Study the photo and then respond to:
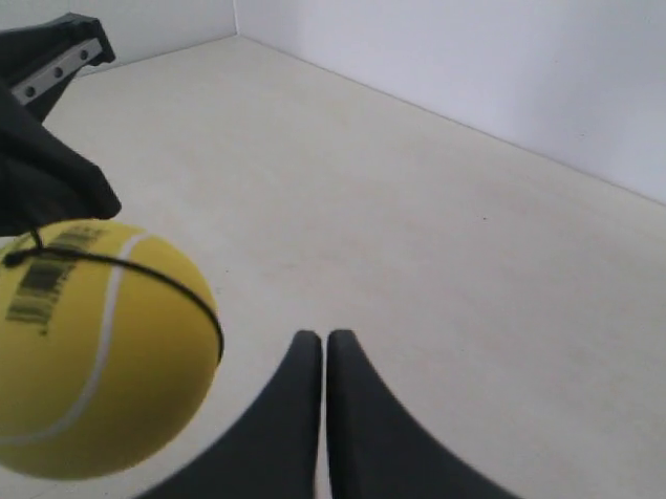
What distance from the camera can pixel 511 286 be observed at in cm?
42.9

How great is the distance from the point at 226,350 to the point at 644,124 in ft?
1.43

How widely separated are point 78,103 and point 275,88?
29.2 cm

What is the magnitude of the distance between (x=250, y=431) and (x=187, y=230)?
0.45 meters

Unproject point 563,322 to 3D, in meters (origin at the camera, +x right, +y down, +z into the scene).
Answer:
(0.174, 0.055, 0.396)

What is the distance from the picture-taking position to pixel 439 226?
19.62 inches

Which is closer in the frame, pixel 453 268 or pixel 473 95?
pixel 453 268

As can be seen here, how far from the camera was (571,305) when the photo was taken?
1.344ft

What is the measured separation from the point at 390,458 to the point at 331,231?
0.43 m

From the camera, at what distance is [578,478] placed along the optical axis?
0.30 metres

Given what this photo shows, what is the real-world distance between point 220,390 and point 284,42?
71.0cm

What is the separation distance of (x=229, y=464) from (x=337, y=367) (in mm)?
34

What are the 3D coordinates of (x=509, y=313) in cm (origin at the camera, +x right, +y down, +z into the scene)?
(13.6, 5.0, 40.4)

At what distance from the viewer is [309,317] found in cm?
40.6

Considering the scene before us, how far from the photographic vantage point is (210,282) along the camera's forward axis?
0.44 metres

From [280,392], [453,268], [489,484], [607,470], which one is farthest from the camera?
[453,268]

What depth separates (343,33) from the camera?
2.520 ft

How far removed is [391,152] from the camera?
0.62 m

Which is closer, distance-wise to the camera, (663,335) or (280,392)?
(280,392)

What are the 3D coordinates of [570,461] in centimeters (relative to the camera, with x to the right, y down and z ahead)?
(13.7, 12.3, 30.8)

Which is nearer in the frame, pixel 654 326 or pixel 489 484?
pixel 489 484

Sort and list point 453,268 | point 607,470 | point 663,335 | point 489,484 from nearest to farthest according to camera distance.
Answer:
1. point 489,484
2. point 607,470
3. point 663,335
4. point 453,268

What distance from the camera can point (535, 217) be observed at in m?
0.51
